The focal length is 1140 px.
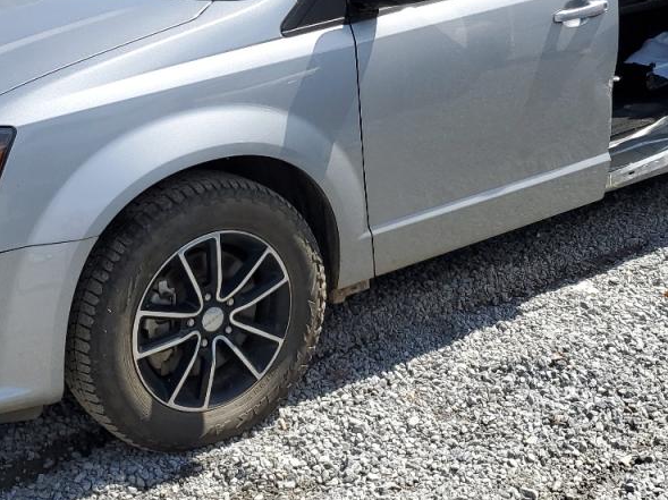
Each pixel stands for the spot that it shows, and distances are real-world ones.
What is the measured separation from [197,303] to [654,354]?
1.71 meters

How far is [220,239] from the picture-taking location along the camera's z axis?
3325mm

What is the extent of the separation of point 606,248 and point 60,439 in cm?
259

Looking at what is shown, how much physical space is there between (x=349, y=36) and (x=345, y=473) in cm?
132

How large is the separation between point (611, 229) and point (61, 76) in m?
3.07

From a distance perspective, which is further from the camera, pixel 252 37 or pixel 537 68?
pixel 537 68

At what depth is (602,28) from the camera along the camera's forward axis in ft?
13.7

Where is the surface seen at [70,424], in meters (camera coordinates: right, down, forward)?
(-0.85, 0.56, 3.74)

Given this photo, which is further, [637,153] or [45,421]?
[637,153]

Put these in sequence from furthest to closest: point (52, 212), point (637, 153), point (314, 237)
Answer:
point (637, 153), point (314, 237), point (52, 212)

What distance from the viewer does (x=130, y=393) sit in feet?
10.7

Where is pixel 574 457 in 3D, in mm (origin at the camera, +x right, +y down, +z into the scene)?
(709, 607, 3458)

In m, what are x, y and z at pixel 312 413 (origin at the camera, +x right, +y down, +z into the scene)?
(-0.07, 0.52, 3.74)

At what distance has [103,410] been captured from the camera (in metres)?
3.26

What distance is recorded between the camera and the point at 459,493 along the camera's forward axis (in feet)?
10.8

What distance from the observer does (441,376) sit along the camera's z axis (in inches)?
156

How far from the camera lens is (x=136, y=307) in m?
3.20

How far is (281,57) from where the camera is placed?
3372mm

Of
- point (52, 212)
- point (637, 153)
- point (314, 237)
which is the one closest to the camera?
point (52, 212)

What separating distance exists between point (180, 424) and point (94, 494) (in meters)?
0.31

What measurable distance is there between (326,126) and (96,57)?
75cm

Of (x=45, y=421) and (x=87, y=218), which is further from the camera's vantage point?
(x=45, y=421)

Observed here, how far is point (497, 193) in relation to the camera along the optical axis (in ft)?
13.4
